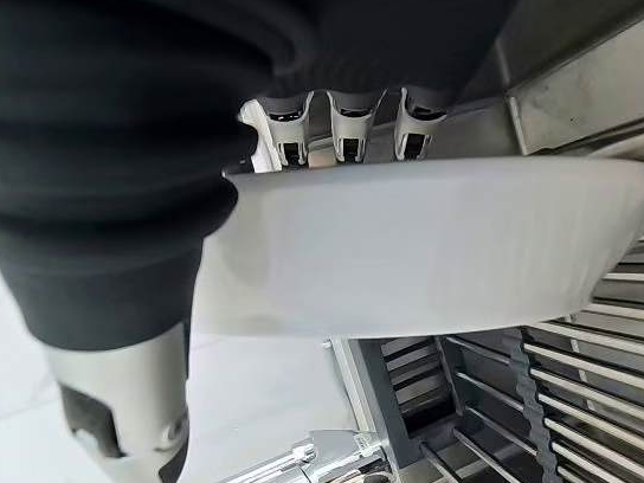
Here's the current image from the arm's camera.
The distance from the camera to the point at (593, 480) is 0.225 m.
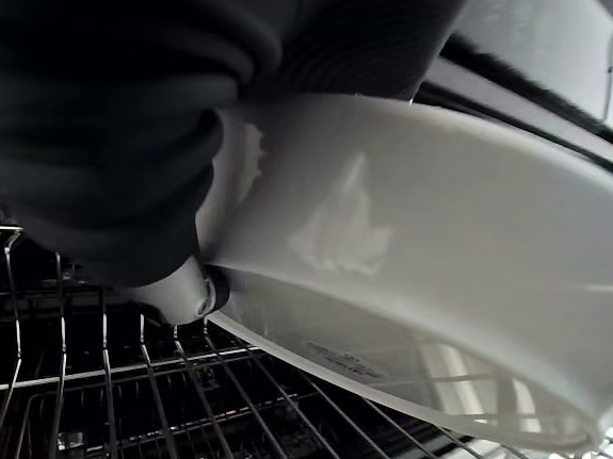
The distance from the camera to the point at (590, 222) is 0.082 m.
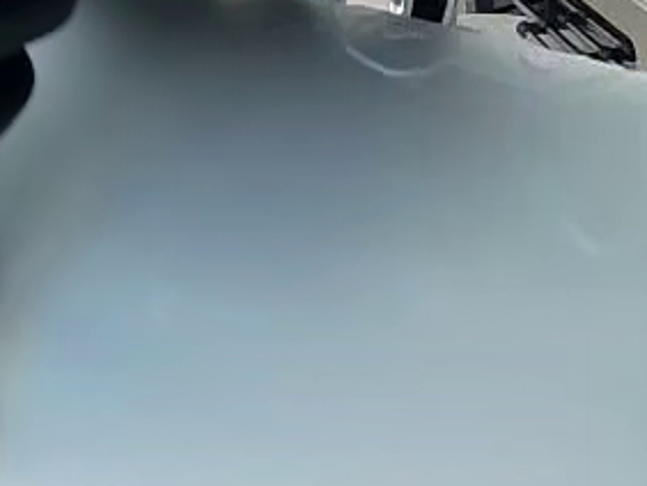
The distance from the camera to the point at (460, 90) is 0.109 m.
